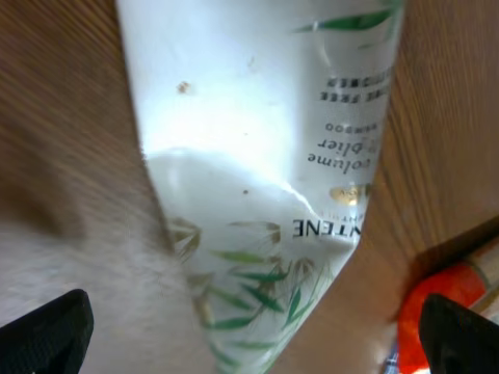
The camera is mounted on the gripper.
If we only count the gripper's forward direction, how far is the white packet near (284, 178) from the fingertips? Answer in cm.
2.0cm
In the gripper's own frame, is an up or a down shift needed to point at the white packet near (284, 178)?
up
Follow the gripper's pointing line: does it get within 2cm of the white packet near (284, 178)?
no
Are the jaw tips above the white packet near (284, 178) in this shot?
no
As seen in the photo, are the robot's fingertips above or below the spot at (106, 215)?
below
